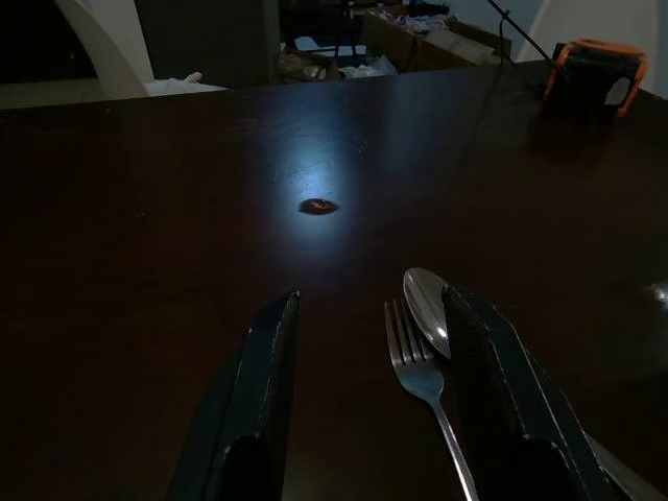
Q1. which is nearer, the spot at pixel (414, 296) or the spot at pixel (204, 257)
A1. The spot at pixel (414, 296)

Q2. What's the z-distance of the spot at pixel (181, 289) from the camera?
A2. 27.1 cm

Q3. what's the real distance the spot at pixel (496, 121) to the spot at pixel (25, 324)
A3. 47.6 cm

